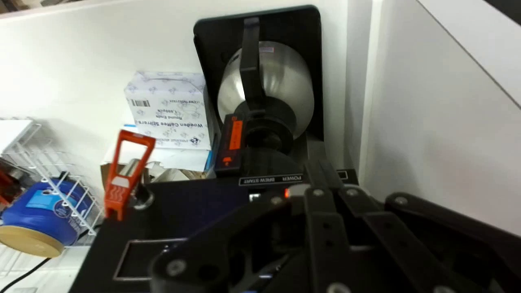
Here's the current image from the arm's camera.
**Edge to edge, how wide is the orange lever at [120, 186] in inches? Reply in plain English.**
In reality, the orange lever at [120, 186] is 0.8 in wide.

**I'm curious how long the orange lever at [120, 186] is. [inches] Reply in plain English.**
The maximum extent of the orange lever at [120, 186] is roughly 2.4 in.

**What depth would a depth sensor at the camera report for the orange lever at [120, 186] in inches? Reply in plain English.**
The range from the camera to the orange lever at [120, 186] is 8.5 in.

